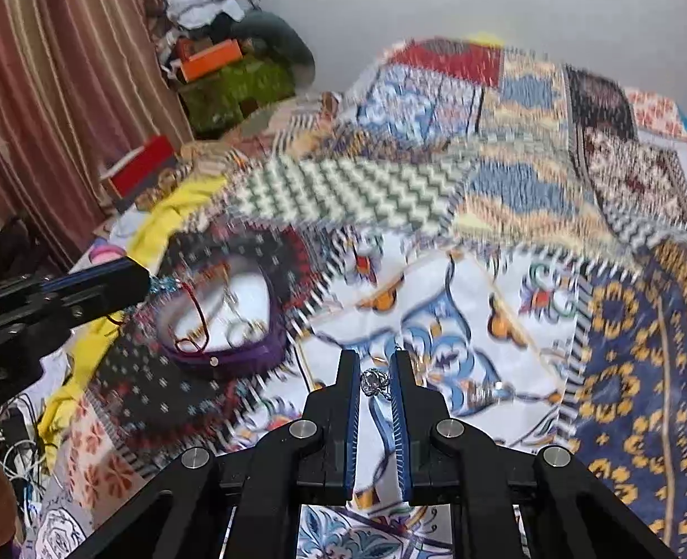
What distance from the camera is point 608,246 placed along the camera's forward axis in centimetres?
23.7

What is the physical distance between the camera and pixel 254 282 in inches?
10.50

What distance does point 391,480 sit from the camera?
0.17m

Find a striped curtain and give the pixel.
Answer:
(44, 74)

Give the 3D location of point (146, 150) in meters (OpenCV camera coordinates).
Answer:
(-0.713, -0.455, 1.032)

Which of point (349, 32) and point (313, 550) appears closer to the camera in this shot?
point (313, 550)

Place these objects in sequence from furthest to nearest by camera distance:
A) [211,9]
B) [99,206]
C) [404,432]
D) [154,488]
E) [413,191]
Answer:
[99,206]
[211,9]
[413,191]
[404,432]
[154,488]

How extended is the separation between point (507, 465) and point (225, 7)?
1766 mm

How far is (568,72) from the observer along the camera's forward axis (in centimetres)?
50.9

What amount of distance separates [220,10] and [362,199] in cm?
153.2

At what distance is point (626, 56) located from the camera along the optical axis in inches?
30.34

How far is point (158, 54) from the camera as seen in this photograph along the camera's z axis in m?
1.37

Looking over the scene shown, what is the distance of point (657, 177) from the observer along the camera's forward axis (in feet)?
1.21

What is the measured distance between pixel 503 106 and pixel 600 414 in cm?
56.6

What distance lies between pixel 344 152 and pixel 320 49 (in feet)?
4.36

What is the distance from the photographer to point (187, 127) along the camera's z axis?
1.60m

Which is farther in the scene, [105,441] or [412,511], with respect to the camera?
[105,441]

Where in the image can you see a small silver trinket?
(373,383)

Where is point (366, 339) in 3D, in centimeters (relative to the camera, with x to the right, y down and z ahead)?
(1.6, 4.2, 24.0)
